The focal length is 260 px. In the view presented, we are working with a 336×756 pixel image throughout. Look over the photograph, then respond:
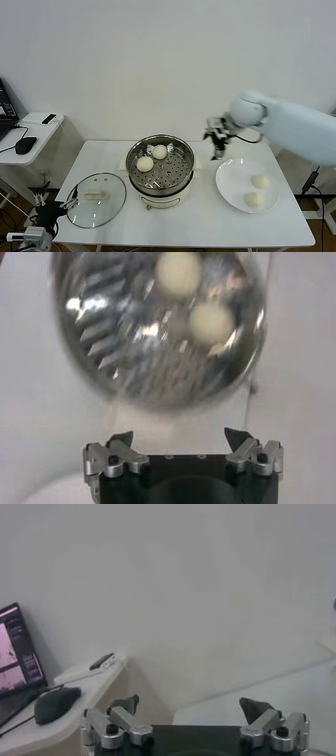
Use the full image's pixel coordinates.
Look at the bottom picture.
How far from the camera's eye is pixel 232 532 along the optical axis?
24.10 inches

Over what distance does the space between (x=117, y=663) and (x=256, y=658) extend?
0.367m

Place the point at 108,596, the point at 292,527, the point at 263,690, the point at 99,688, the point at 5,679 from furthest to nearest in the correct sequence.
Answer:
1. the point at 5,679
2. the point at 108,596
3. the point at 263,690
4. the point at 292,527
5. the point at 99,688

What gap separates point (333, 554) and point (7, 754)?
0.774 metres

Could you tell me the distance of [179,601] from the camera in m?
0.670

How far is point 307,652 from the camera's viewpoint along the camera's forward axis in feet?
2.124

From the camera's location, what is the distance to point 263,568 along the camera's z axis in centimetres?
62.0

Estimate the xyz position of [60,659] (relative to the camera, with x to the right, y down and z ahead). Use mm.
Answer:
(-315, 88, 768)

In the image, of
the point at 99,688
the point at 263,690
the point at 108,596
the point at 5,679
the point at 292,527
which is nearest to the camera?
the point at 99,688

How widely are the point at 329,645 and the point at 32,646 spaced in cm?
71.5

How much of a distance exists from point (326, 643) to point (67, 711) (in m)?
0.445

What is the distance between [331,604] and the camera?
2.015 feet

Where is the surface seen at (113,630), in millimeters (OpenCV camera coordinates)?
(-149, 3, 719)

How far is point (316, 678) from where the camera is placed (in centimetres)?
58.8

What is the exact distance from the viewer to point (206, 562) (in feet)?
2.092

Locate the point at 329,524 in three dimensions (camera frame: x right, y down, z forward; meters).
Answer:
(0.370, -0.241, 0.576)

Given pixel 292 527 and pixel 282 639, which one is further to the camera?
pixel 282 639

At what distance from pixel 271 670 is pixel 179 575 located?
0.349m

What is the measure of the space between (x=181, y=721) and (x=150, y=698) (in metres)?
0.125

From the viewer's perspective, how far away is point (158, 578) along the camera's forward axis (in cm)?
66.5

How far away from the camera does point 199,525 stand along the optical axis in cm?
62.1

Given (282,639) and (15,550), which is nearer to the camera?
(282,639)
